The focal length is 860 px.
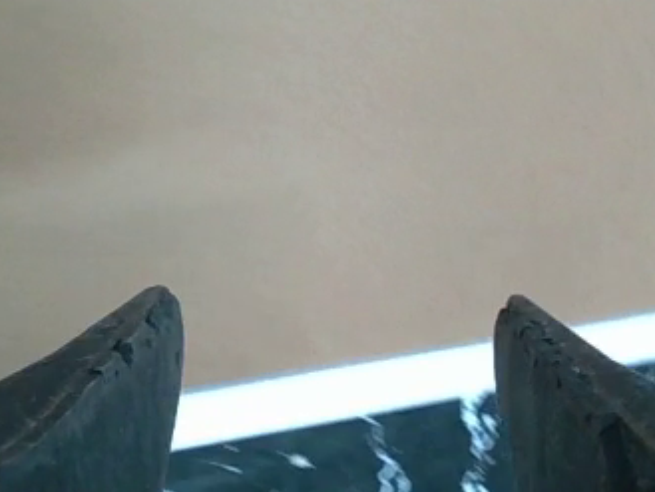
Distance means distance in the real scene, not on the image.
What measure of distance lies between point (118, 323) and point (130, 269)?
12.8 centimetres

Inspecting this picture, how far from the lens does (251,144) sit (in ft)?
0.815

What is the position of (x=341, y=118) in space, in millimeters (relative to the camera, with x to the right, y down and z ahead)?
(4, -38, 256)

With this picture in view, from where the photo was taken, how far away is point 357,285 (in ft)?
0.908

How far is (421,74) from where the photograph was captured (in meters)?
0.261

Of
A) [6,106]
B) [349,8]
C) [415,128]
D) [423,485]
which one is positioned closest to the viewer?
[6,106]

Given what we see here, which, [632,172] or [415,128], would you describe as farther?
[632,172]

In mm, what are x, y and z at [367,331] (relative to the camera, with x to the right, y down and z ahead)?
(13, 28, 284)

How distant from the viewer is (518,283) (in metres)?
0.301

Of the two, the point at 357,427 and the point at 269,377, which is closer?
the point at 269,377

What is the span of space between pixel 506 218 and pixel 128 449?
199 mm

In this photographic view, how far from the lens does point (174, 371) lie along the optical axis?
0.144m

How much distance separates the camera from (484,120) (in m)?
0.274

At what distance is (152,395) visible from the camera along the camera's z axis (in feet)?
0.418

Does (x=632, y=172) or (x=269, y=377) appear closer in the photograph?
(x=269, y=377)

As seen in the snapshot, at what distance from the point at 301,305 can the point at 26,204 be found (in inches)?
3.46

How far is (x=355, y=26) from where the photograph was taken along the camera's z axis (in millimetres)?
248

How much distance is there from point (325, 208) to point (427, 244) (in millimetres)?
39

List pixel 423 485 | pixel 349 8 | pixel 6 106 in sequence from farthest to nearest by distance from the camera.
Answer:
1. pixel 423 485
2. pixel 349 8
3. pixel 6 106

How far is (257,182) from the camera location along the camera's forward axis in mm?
253

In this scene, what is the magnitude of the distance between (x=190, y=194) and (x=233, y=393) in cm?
6.7

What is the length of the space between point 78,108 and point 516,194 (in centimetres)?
14.4

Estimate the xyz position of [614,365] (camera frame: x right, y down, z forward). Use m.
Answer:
(0.035, 0.015, 0.105)
